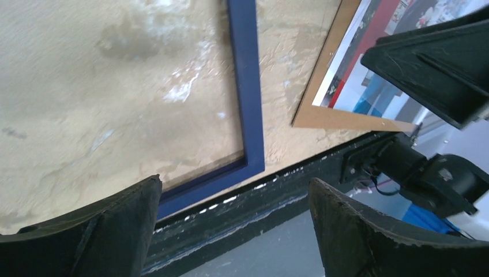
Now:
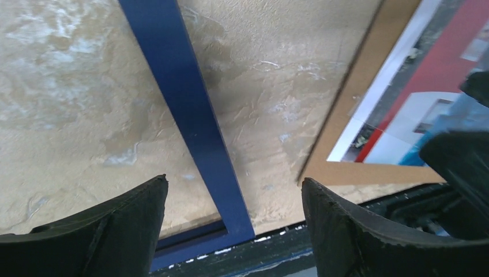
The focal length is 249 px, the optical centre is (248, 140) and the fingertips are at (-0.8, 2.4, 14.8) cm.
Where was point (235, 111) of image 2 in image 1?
[261, 58]
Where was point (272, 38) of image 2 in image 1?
[288, 5]
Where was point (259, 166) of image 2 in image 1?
[268, 108]
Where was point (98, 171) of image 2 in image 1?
[159, 104]
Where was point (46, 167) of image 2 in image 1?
[122, 97]
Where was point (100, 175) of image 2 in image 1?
[159, 108]
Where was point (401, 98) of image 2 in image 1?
[355, 57]
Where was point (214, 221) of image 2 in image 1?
[231, 162]
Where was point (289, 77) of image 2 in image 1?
[295, 35]
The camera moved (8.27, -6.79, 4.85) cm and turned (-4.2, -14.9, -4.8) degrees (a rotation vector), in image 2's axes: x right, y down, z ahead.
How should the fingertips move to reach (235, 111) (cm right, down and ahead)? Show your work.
In image 1: (261, 58)
Lens distortion: small
Corrected for the turn = (261, 58) rotated by (4.2, 14.9, 4.8) degrees = (338, 36)
Shift in x = 338 - 235 = 103 px
Pixels from centre = 338 - 248 = 90 px
Depth = (focal length × move right - pixels from centre × move ahead) / shift = (249 × 8.27 - 90 × 4.85) / 103 = (2059.23 - 436.5) / 103 = 1622.73 / 103 = 15.8 cm
Right of the camera = (x - centre x) × depth / focal length = (235 - 248) × 15.8 / 249 = -0.8 cm
Down from the camera = (y - centre y) × depth / focal length = (111 - 140) × 15.8 / 249 = -1.8 cm
From the fingertips = (right, down, depth) - fingertips = (-0.8, -1.8, 15.8) - (-0.8, 2.4, 14.8) = (0.0, -4.2, 1.0) cm
Would the fingertips close on that exact spot? no
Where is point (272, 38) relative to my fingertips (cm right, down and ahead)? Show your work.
In image 1: (288, 5)
Lens distortion: small
Corrected for the turn = (288, 5) rotated by (4.2, 14.9, 4.8) degrees = (377, -26)
Shift in x = 377 - 272 = 105 px
Pixels from centre = 377 - 248 = 129 px
Depth = (focal length × move right - pixels from centre × move ahead) / shift = (249 × 8.27 - 129 × 4.85) / 105 = (2059.23 - 625.65) / 105 = 1433.58 / 105 = 13.7 cm
Right of the camera = (x - centre x) × depth / focal length = (272 - 248) × 13.7 / 249 = 1.3 cm
Down from the camera = (y - centre y) × depth / focal length = (38 - 140) × 13.7 / 249 = -5.6 cm
From the fingertips = (right, down, depth) - fingertips = (1.3, -5.6, 13.7) - (-0.8, 2.4, 14.8) = (2.1, -8.0, -1.1) cm
Would the fingertips close on that exact spot? no
